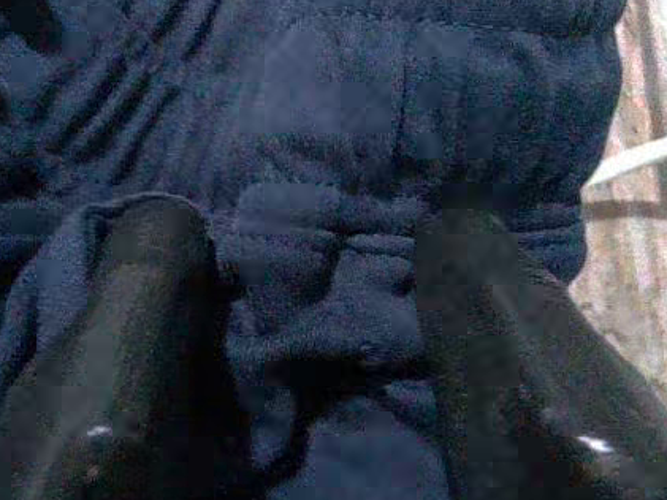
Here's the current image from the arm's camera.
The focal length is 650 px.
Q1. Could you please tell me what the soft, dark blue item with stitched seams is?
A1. A padded cloth item, possibly a garment

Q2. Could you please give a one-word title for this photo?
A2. Gripping

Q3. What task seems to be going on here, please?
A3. Handling a piece of fabric

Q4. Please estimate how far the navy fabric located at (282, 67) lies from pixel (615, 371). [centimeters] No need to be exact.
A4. approx 6 cm

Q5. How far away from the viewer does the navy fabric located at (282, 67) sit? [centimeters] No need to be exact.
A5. Depth: 10 cm.

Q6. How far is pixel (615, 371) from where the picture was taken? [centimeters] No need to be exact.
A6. It's roughly 6 cm from the lens.

